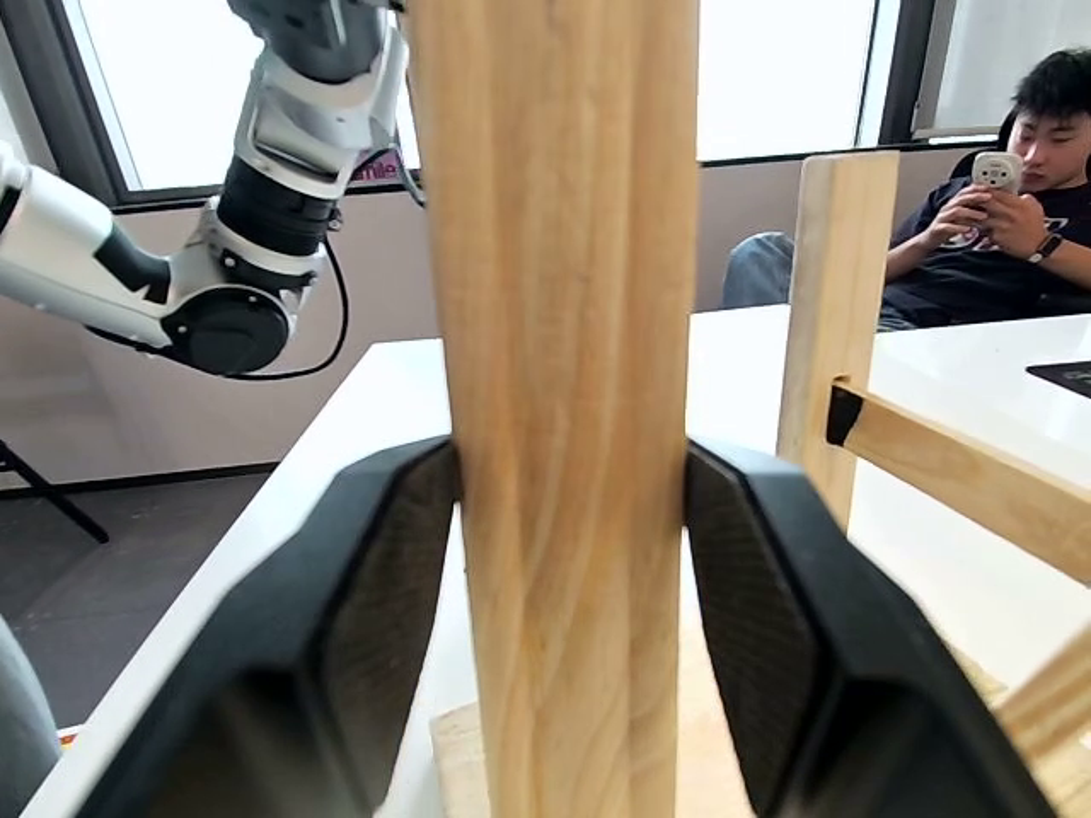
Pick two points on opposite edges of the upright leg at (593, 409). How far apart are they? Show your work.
Actual size: about 4.1 cm
Opposite edges: (452, 409), (684, 409)
Size in pixels = 684 - 452 = 232 px
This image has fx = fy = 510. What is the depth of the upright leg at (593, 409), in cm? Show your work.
Distance = focal length * actual size / size in pixels = 510 * 4.1 / 232 = 9.0 cm
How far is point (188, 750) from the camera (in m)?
0.05
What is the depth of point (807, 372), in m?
0.23
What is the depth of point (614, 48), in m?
0.08
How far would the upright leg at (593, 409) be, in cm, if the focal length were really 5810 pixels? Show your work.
Distance = focal length * actual size / size in pixels = 5810 * 4.1 / 232 = 102.7 cm
